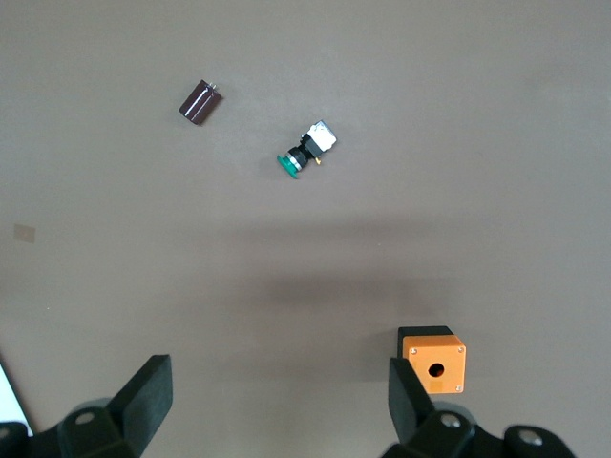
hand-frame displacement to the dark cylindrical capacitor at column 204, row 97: 0.119 m to the left, 0.193 m up and 0.335 m forward
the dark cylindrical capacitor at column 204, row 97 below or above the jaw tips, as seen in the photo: above
